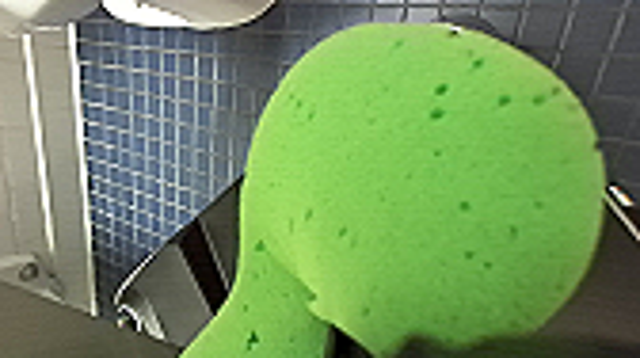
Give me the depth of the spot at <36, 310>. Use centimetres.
19.5

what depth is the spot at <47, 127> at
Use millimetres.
891

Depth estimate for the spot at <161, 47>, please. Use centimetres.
75.0

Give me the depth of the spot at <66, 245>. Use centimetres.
100.4

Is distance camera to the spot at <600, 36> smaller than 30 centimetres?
No

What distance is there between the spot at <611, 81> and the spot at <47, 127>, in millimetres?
1190

